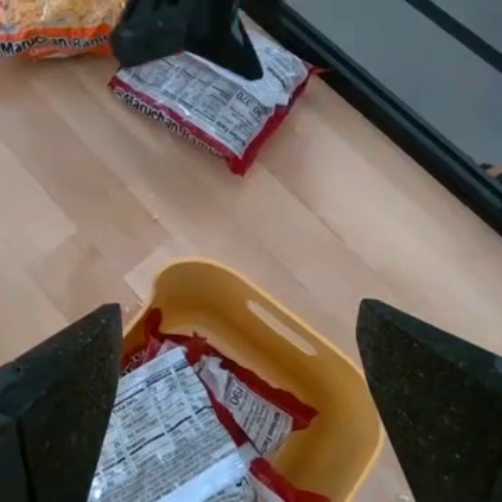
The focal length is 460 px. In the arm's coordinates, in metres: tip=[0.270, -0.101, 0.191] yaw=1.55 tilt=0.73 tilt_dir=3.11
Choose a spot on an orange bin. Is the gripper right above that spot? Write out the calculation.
Orange bin: at (215, 306)
Going straight down, the gripper lands at: (210, 383)
Offset right in the image: about 0.004 m
Offset up in the image: about 0.049 m
Image right, in the arm's axes = (cos(yaw), sin(yaw)) = (cos(1.55), sin(1.55)) = (0.021, 1.000)
Image up, in the arm's axes = (-sin(yaw), cos(yaw)) = (-1.000, 0.021)
Move = offset right * image right + offset up * image up = 0.004 * (0.021, 1.000) + 0.049 * (-1.000, 0.021) = (-0.049, 0.005) m
Goal = tip + move = (0.270, -0.101) + (-0.049, 0.005) = (0.221, -0.096) m
Length of the move = sqrt((-0.049)^2 + 0.005^2) = 0.049 m
Lined up (within 0.02 m)? 0.049 >= 0.02, so no
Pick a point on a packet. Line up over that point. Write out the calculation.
Packet: at (20, 28)
Going straight down, the gripper lands at: (210, 383)
Offset right in the image: about -0.143 m
Offset up in the image: about 0.257 m
Image right, in the arm's axes = (cos(yaw), sin(yaw)) = (cos(1.55), sin(1.55)) = (0.021, 1.000)
Image up, in the arm's axes = (-sin(yaw), cos(yaw)) = (-1.000, 0.021)
Move = offset right * image right + offset up * image up = -0.143 * (0.021, 1.000) + 0.257 * (-1.000, 0.021) = (-0.260, -0.138) m
Goal = tip + move = (0.270, -0.101) + (-0.260, -0.138) = (0.010, -0.239) m
Length of the move = sqrt((-0.260)^2 + (-0.138)^2) = 0.294 m
Lined up to begin with (within 0.02 m)? 0.294 >= 0.02, so no
